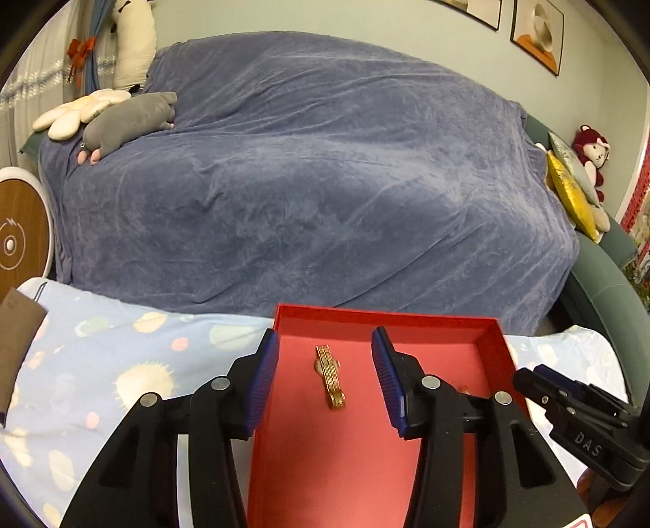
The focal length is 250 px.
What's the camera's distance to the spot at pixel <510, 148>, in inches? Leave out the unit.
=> 34.3
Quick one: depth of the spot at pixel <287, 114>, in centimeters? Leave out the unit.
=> 78.1
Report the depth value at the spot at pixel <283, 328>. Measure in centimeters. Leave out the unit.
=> 23.9
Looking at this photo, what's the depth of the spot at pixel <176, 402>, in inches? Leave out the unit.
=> 2.5
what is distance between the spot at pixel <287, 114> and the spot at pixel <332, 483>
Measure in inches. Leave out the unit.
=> 39.0
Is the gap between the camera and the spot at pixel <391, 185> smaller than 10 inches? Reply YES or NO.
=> NO
